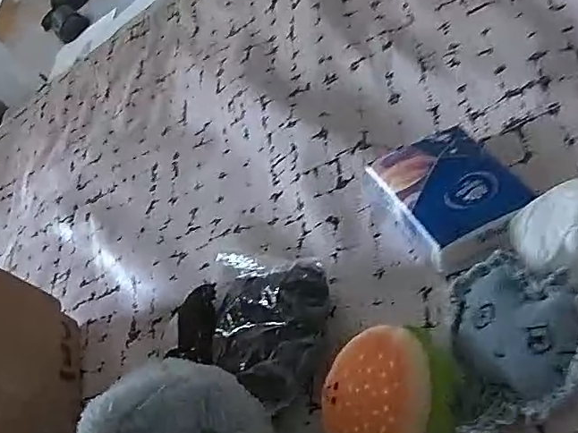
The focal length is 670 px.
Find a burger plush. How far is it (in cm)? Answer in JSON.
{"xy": [379, 403], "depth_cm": 22.9}
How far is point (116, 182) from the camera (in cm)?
48.7
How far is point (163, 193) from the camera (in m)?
0.447
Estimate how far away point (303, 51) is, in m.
0.417
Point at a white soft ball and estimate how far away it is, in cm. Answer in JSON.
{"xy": [576, 229], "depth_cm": 20.7}
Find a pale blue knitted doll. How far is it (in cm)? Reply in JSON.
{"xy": [518, 336], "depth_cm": 20.6}
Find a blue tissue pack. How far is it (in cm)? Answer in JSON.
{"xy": [451, 189], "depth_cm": 26.3}
